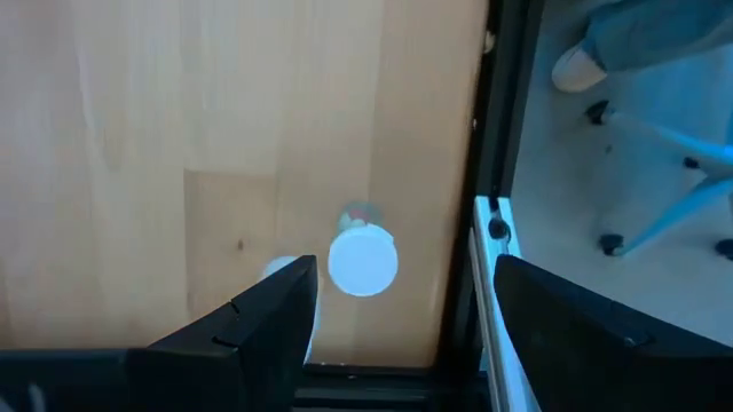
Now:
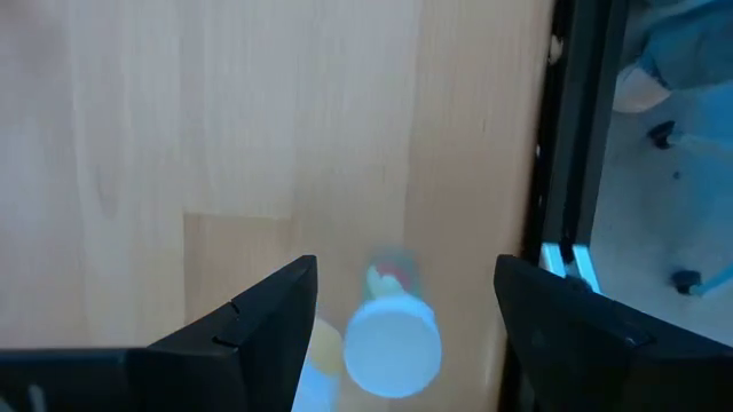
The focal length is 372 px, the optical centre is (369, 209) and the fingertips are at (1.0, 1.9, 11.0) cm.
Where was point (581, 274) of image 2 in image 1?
[502, 217]
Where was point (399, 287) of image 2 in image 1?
[366, 223]
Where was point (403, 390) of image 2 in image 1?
[370, 291]
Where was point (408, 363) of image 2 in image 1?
[373, 271]
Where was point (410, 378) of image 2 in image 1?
[375, 280]
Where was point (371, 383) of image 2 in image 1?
[347, 286]
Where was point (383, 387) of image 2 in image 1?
[355, 288]
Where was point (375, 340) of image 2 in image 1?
[350, 256]
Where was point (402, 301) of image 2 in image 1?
[369, 229]
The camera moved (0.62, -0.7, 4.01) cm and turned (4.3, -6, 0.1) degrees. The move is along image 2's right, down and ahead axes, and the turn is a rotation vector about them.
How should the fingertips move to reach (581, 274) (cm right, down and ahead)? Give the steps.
In image 1: (502, 217)
Lens distortion: small
Corrected for the turn = (502, 217) rotated by (-4.3, 6, -0.1) degrees = (549, 246)
Parallax in x = 549 − 581 = -32 px
Pixels from centre = 549 − 369 = 180 px
Depth = (focal length × move right − pixels from centre × move ahead) ÷ parallax = (372 × 0.62 − 180 × 4.01) ÷ (-32) = (230.64 − 721.8) ÷ (-32) = -491.16 ÷ (-32) = 15.3 cm
Right of the camera = (x − centre x) × depth ÷ focal length = (581 − 369) × 15.3 ÷ 372 = 8.7 cm
Down from the camera = (y − centre y) × depth ÷ focal length = (274 − 209) × 15.3 ÷ 372 = 2.7 cm
Offset = (right, down, depth) − fingertips = (8.7, 2.7, 15.3) − (1.0, 1.9, 11.0) = (7.7, 0.8, 4.3) cm
Between the fingers? no
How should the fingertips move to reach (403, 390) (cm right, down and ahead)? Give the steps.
In image 1: (370, 291)
Lens distortion: small
Corrected for the turn = (370, 291) rotated by (-4.3, 6, -0.1) degrees = (410, 321)
Parallax in y = 321 − 390 = -69 px
Pixels from centre = 321 − 209 = 112 px
Depth = (focal length × move down − pixels from centre × move ahead) ÷ parallax = (372 × (-0.7) − 112 × 4.01) ÷ (-69) = (-260.4 − 449.12) ÷ (-69) = -709.52 ÷ (-69) = 10.3 cm
Right of the camera = (x − centre x) × depth ÷ focal length = (403 − 369) × 10.3 ÷ 372 = 0.9 cm
Down from the camera = (y − centre y) × depth ÷ focal length = (390 − 209) × 10.3 ÷ 372 = 5.0 cm
Offset = (right, down, depth) − fingertips = (0.9, 5.0, 10.3) − (1.0, 1.9, 11.0) = (-0.1, 3.1, -0.7) cm
Between the fingers? no
